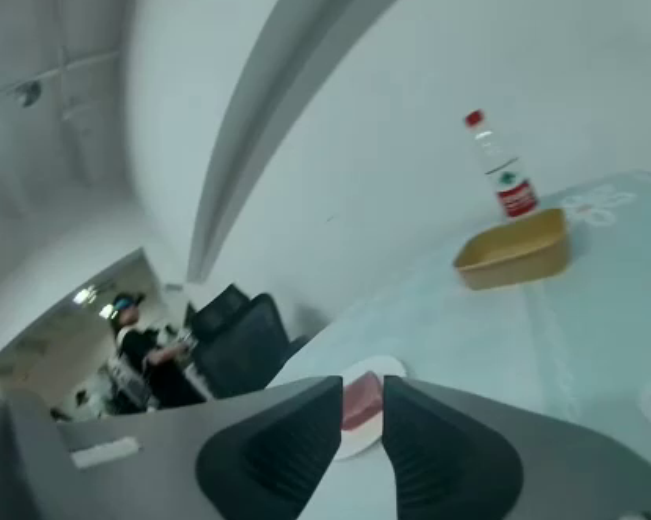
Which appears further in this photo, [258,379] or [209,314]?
[209,314]

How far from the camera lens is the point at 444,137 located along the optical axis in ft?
1.612

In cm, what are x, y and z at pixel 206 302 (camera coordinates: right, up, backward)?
(-134.5, -46.7, -258.8)

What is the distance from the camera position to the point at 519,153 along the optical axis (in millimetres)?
392

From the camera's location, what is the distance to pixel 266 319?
1.120 meters

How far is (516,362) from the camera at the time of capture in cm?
16.6

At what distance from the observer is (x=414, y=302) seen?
16.19 inches

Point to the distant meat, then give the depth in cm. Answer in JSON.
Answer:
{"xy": [360, 407], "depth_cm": 23.7}

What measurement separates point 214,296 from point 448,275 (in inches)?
98.21

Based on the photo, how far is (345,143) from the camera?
0.679 m

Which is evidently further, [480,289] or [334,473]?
[480,289]

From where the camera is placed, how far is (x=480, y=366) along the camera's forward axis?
0.194m

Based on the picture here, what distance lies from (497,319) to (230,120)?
3.100ft

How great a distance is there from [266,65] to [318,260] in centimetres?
74.7

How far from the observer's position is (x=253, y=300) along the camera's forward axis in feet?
3.842

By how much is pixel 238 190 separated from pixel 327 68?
765 millimetres

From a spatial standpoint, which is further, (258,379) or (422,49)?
(258,379)

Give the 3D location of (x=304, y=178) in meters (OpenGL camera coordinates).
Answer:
(-0.082, 0.299, -0.855)
